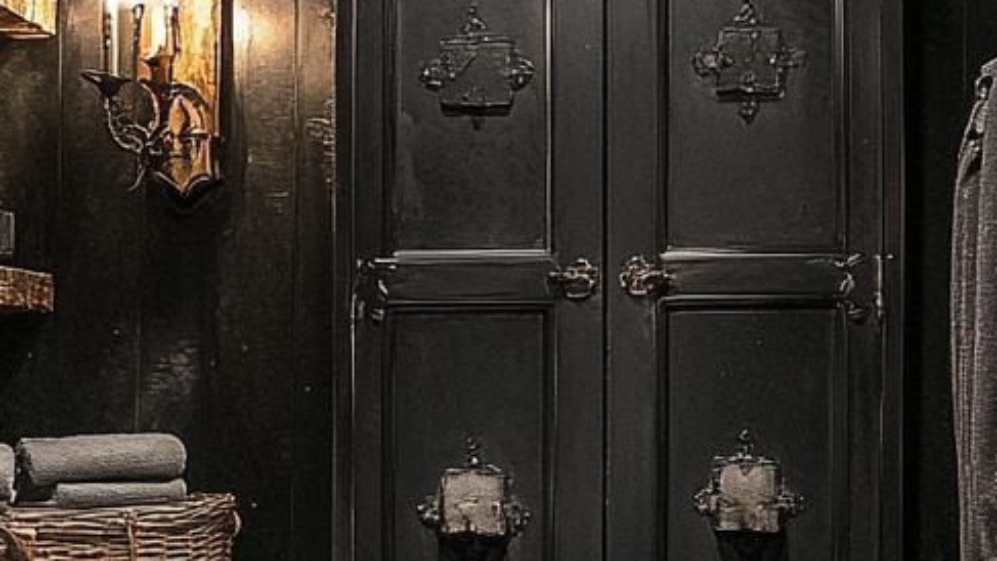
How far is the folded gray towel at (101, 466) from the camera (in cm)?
351.4
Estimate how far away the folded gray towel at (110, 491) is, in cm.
349.8
